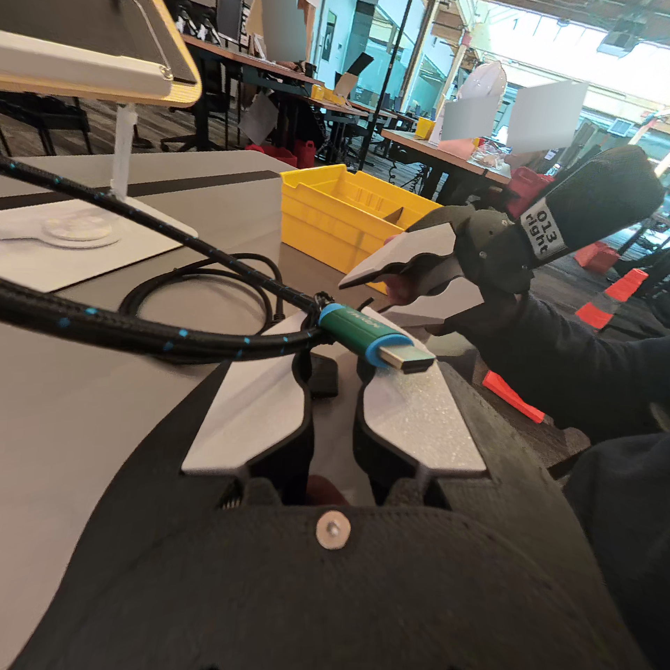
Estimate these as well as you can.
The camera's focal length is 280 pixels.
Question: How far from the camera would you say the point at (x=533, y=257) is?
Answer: 9.0 inches

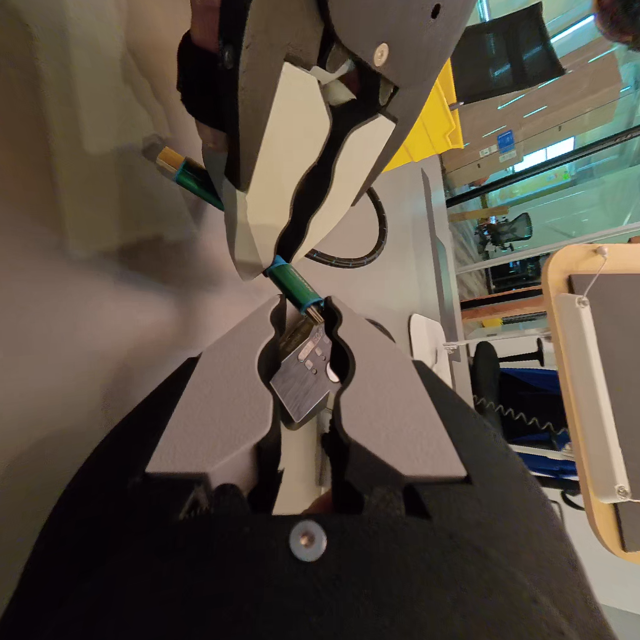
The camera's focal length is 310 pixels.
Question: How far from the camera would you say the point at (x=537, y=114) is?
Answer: 123.6 inches

